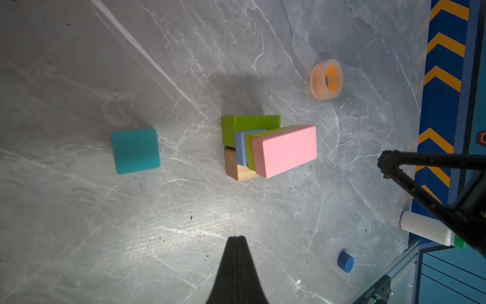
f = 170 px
Width-wise, the pink brick at column 286, row 149 comes in at 3.1 cm.
Straight-line distance, the lime green brick at column 248, row 122 to the teal cube at column 135, row 145: 10.1 cm.
The z-distance from the camera to the teal cube at column 135, row 145 is 12.9 cm.
